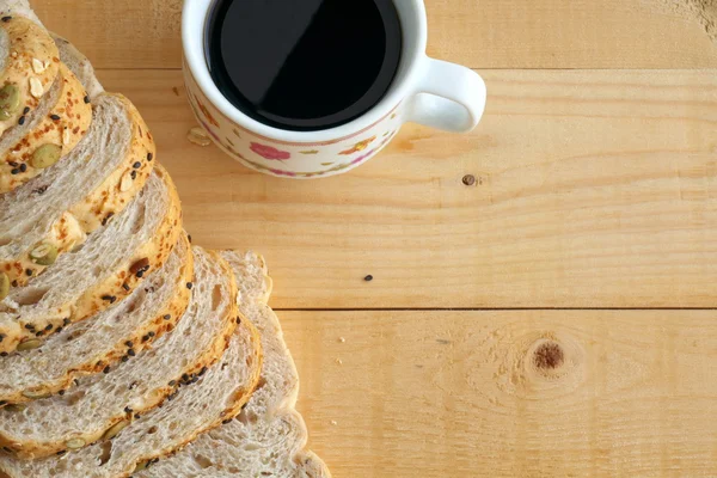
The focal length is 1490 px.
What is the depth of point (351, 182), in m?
0.59
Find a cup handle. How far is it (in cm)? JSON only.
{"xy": [447, 97], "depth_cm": 52.5}
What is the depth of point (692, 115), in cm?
60.2
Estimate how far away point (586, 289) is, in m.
0.59
